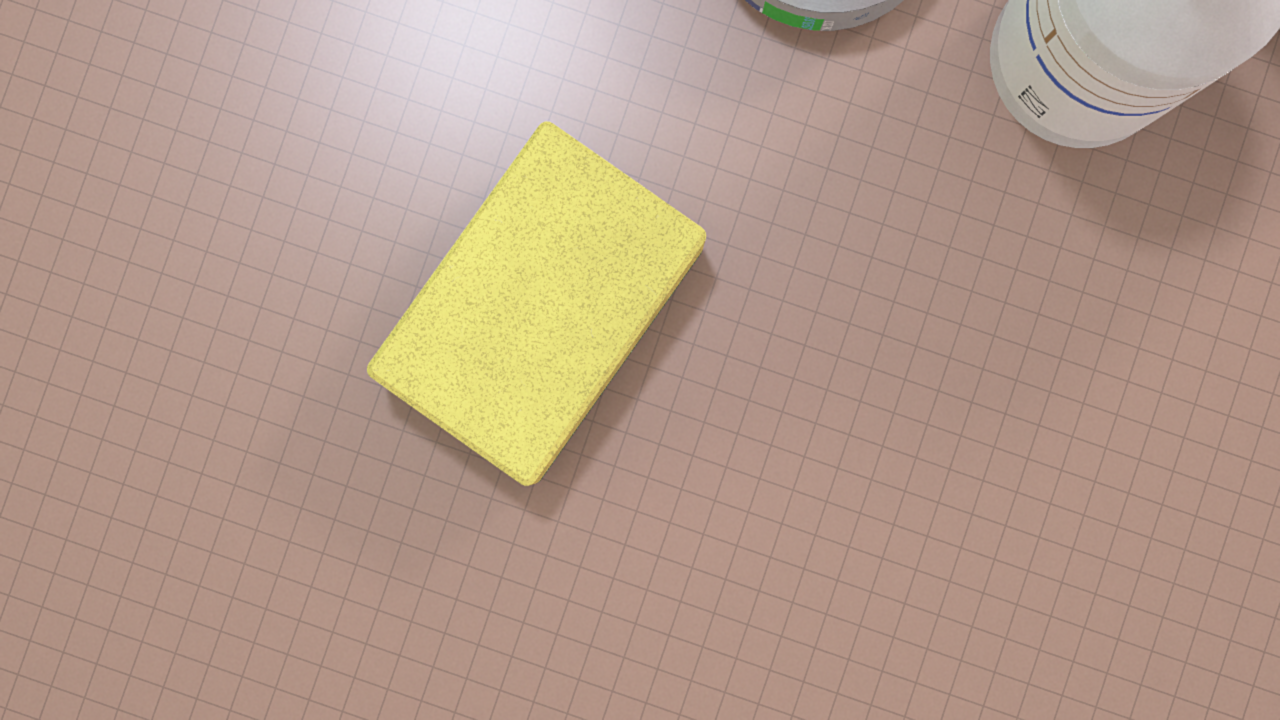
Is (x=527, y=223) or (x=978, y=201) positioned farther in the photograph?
(x=978, y=201)

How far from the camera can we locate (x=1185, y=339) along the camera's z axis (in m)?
0.633

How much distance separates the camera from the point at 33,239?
63.6 centimetres

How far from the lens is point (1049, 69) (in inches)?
22.49

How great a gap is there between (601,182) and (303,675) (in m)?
0.204

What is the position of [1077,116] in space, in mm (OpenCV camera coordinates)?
(146, -81, 591)

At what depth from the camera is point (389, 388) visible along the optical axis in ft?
1.952

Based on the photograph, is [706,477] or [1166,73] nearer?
[1166,73]

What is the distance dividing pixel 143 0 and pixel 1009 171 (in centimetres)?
31.8

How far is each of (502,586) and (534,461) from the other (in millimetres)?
61

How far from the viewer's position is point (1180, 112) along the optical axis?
0.638 metres

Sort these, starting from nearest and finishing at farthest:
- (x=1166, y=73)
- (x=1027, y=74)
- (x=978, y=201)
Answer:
(x=1166, y=73)
(x=1027, y=74)
(x=978, y=201)

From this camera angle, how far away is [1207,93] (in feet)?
2.093

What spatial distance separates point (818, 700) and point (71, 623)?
266 millimetres

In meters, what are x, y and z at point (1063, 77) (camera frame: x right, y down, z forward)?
(0.135, -0.090, 0.566)

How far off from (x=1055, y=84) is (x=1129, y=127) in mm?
40

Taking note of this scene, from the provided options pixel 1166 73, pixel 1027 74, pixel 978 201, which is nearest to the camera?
pixel 1166 73

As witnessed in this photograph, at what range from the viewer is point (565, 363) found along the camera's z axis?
0.594 metres

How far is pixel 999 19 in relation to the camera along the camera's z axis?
24.90 inches

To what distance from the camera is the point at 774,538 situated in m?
0.630

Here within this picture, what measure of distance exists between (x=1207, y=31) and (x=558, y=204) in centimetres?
21.5

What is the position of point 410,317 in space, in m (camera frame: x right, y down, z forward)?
(-0.077, -0.014, 0.595)

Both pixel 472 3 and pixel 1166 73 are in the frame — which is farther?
pixel 472 3
